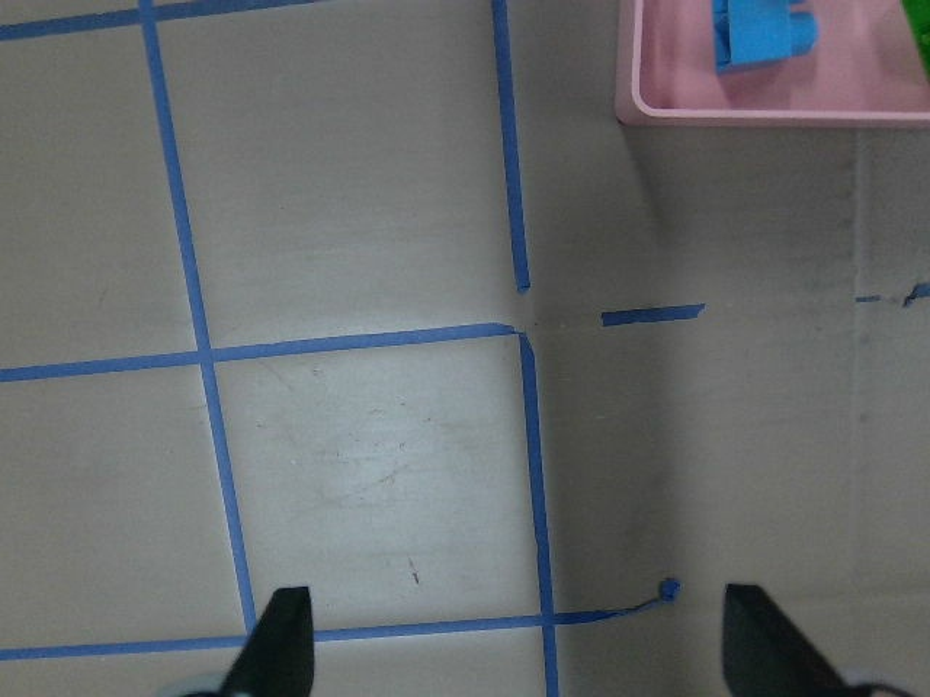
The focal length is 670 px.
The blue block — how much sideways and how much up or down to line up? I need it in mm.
right: 169; up: 229
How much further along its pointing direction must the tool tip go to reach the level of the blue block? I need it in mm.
285
